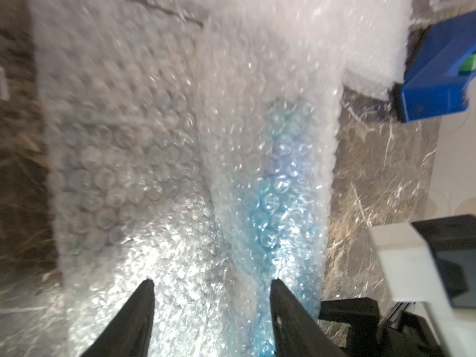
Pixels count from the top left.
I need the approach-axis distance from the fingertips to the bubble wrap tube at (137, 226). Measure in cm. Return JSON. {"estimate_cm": 3.2}
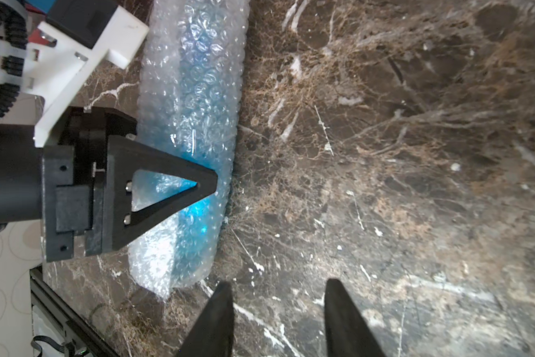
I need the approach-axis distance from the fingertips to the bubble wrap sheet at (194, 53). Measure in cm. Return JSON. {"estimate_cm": 13.4}
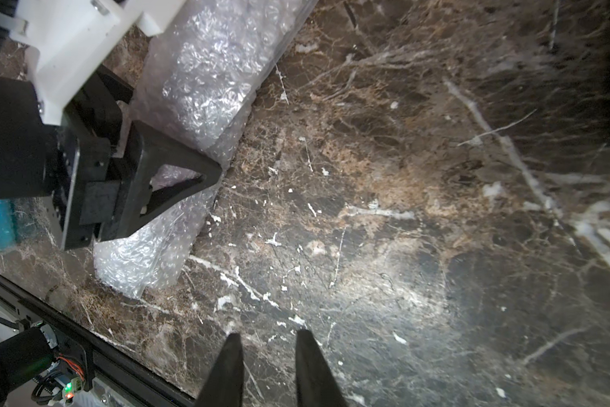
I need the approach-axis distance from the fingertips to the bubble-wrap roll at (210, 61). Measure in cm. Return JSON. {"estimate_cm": 12.2}
